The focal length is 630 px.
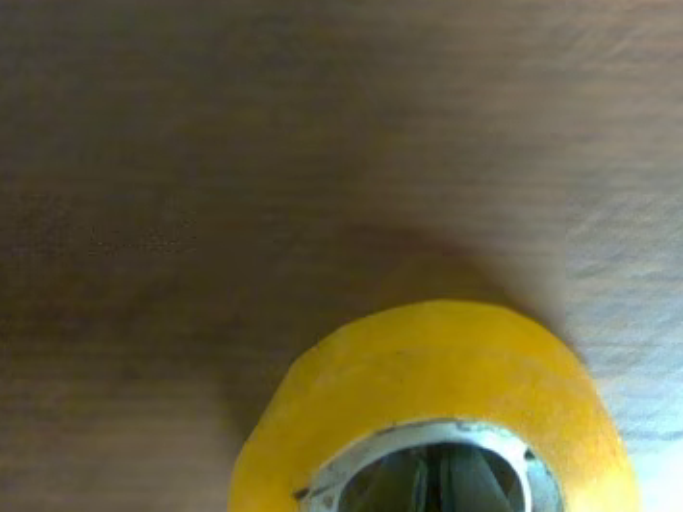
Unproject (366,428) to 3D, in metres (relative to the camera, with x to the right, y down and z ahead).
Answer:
(0.004, 0.022, 0.081)

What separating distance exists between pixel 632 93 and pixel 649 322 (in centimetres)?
3.5

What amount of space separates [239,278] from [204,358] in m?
0.015

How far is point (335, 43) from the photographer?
0.088 meters

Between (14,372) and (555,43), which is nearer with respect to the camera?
(555,43)

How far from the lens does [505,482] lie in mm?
81

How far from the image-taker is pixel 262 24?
0.291ft

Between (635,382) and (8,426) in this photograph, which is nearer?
(635,382)

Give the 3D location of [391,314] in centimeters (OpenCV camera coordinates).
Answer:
(0.8, 0.9, 9.5)

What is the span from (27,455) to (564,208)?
0.317ft

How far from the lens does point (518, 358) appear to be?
81 millimetres

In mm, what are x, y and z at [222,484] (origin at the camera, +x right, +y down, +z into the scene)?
(-19, 38, 109)

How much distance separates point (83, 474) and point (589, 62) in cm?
10.4

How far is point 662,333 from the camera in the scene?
9.0cm

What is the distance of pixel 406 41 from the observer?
0.282 ft

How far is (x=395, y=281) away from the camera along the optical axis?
0.311ft

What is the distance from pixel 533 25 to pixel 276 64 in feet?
0.120

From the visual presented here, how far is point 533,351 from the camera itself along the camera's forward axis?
0.084 meters

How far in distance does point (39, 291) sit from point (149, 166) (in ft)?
0.090

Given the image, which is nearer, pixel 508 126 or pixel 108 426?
pixel 508 126

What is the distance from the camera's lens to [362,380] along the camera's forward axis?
3.27 inches
